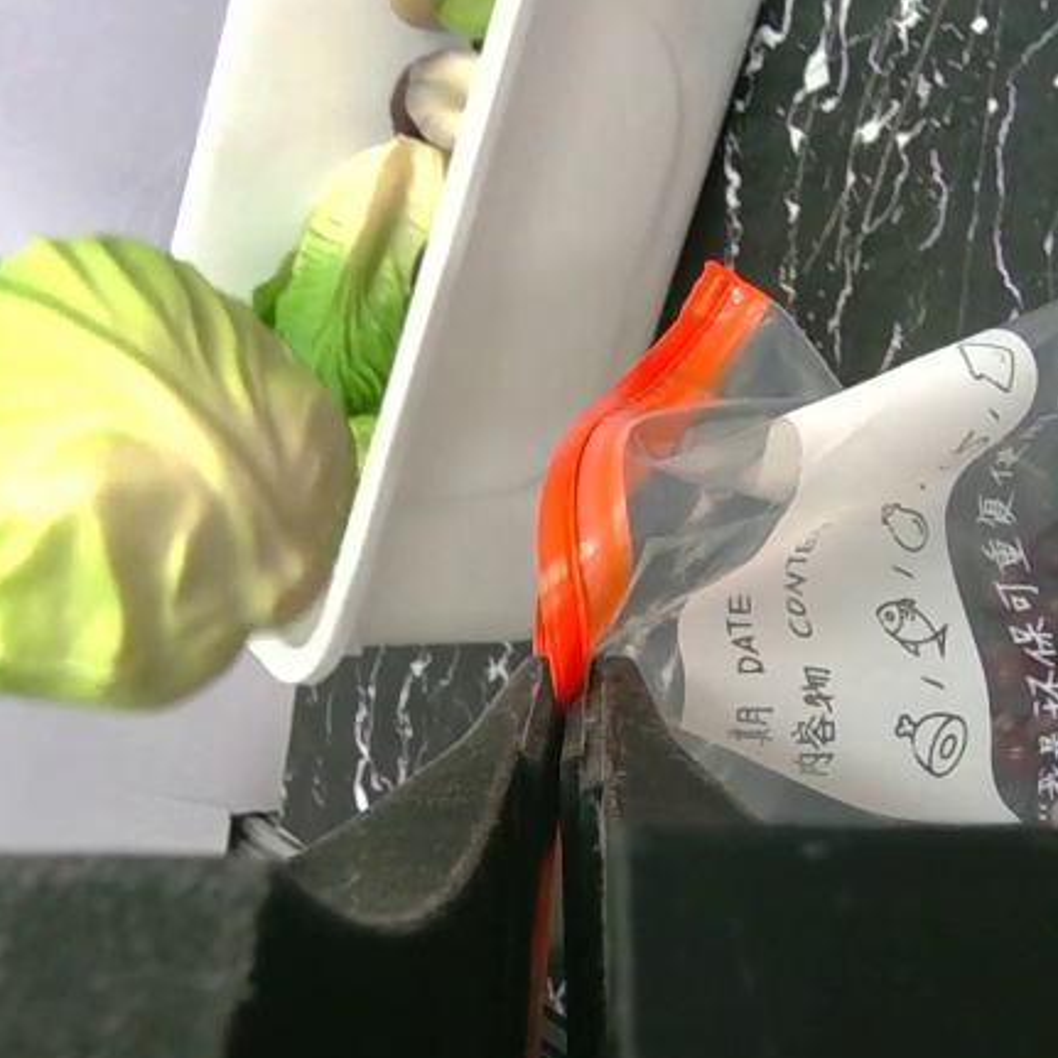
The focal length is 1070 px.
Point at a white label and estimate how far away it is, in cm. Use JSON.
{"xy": [823, 637], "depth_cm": 15.7}
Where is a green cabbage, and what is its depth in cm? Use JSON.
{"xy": [109, 433], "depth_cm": 18.8}
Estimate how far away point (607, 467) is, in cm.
13.4
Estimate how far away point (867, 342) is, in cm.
43.1
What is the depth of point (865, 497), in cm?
15.9
